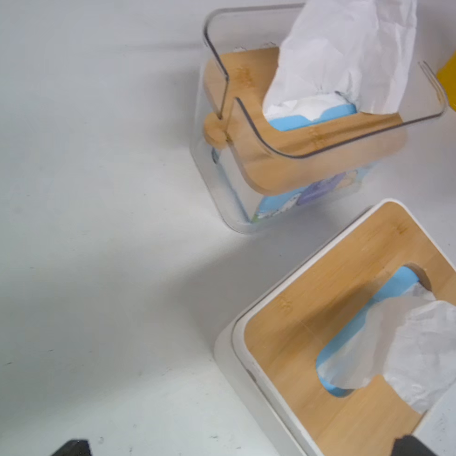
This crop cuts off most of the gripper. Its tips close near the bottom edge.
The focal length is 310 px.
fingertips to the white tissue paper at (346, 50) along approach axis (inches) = 9
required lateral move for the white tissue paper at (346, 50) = right
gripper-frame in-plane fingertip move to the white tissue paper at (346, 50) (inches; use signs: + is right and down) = [3, -5]
